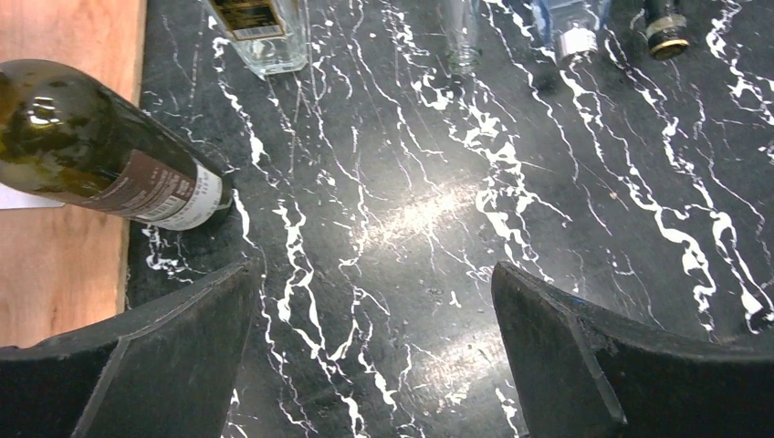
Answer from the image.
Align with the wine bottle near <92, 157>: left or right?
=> left
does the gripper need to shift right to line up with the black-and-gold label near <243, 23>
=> no
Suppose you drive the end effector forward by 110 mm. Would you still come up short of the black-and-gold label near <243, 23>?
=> yes
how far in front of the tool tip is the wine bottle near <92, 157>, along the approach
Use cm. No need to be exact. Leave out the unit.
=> 8
